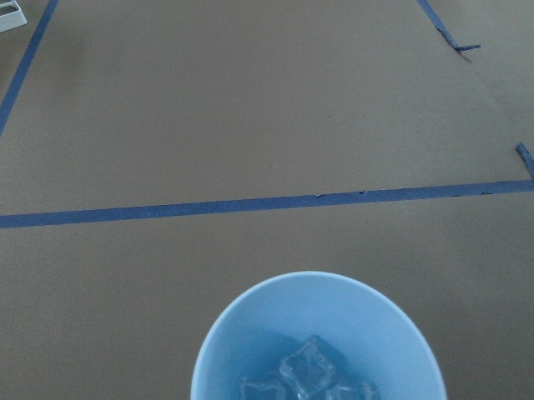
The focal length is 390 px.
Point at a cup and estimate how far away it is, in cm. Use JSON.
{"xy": [317, 333], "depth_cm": 16.3}
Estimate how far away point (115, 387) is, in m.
0.19
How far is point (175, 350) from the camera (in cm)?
20.5
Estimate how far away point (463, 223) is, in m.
0.26
